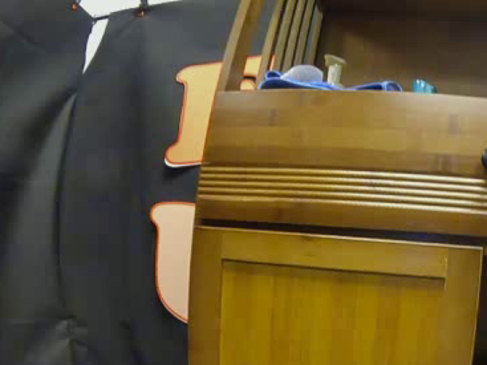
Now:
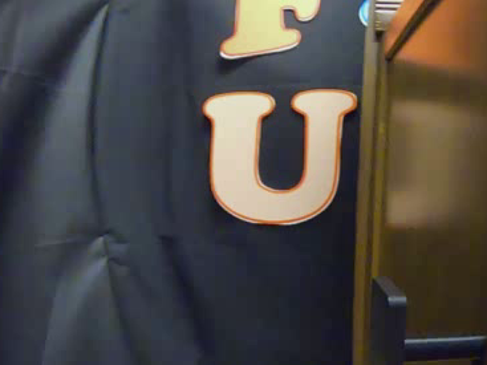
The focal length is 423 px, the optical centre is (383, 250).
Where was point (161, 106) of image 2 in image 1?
[118, 203]
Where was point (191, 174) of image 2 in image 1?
[143, 270]
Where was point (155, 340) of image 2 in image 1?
out of view
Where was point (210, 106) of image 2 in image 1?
[155, 213]
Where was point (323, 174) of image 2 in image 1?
hidden
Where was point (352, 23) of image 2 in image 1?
hidden
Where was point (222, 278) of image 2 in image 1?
[168, 364]
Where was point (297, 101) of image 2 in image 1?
hidden
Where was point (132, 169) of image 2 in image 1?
[92, 259]
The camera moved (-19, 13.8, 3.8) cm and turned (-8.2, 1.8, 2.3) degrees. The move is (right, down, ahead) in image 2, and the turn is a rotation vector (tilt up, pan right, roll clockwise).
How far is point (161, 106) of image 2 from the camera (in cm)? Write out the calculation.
Match in image 1: (118, 203)
Lens distortion: too large to triangulate
Depth by eye ~ 84.8 cm
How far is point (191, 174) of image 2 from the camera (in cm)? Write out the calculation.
Match in image 1: (143, 270)
Lens distortion: too large to triangulate
Depth by eye ~ 86.7 cm
